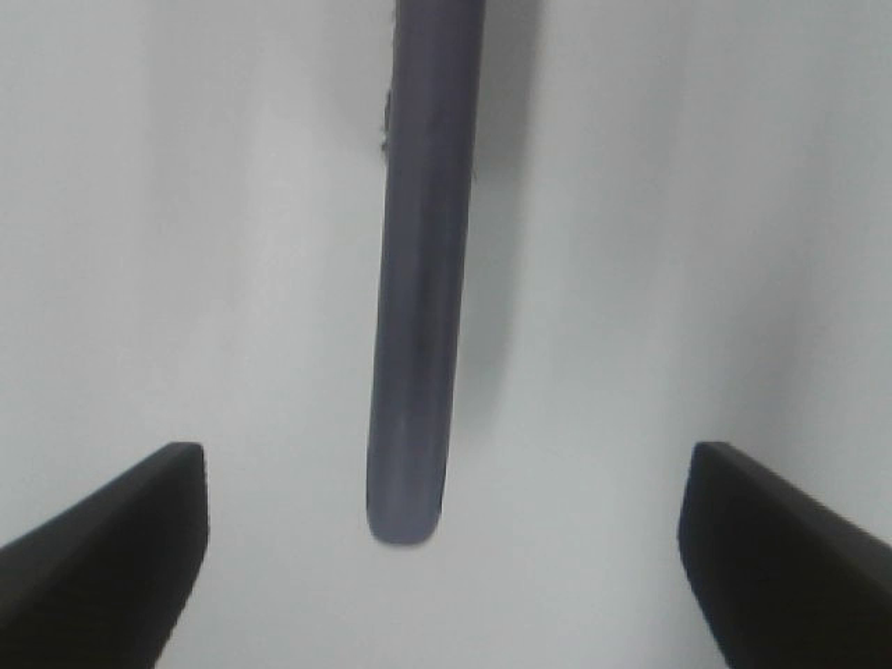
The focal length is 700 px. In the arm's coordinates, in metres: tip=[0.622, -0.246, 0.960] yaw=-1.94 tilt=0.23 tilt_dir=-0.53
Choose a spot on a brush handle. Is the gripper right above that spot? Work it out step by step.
Brush handle: at (438, 41)
Going straight down, the gripper lands at: (427, 373)
Offset right in the image ~ 0.003 m
Offset up in the image ~ 0.101 m
Image right, in the arm's axes = (cos(yaw), sin(yaw)) = (cos(-1.94), sin(-1.94)) = (-0.361, -0.933)
Image up, in the arm's axes = (-sin(yaw), cos(yaw)) = (0.933, -0.361)
Move = offset right * image right + offset up * image up = 0.003 * (-0.361, -0.933) + 0.101 * (0.933, -0.361) = (0.093, -0.039) m
Target = tip + move = (0.622, -0.246) + (0.093, -0.039) = (0.715, -0.285) m
Distance to move = sqrt(0.093**2 + (-0.039)**2) = 0.101 m
Lined up (within 0.02 m)? 0.101 >= 0.02, so no
